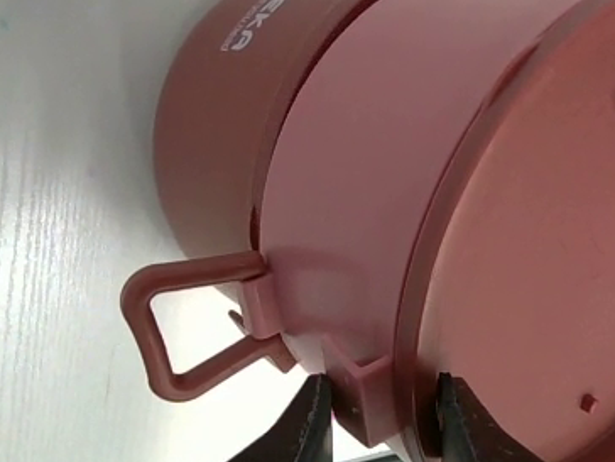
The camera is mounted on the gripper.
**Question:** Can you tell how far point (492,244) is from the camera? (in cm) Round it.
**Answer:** The camera is 14 centimeters from point (492,244).

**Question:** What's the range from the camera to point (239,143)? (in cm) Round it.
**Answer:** I'd say 19 centimeters.

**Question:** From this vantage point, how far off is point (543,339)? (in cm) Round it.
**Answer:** I'd say 16 centimeters.

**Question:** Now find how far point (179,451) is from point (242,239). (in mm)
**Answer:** Straight line: 164 millimeters.

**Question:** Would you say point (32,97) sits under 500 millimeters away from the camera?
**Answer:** yes

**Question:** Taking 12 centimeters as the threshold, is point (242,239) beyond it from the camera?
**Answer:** yes

